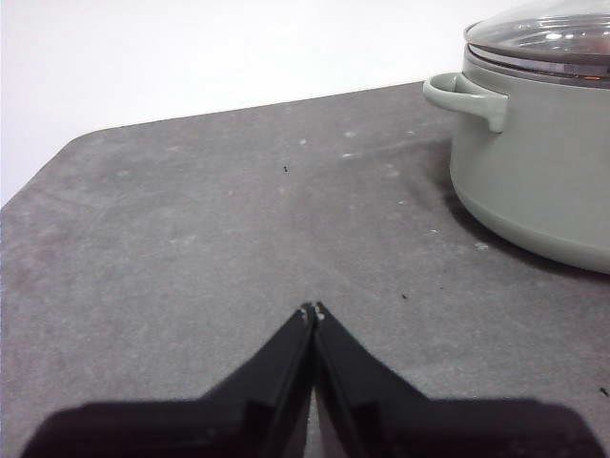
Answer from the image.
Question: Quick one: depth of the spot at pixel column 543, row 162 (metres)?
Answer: approx. 0.275 m

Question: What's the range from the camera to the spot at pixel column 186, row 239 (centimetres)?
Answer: approx. 42.1 cm

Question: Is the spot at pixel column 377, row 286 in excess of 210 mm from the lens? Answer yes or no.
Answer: yes

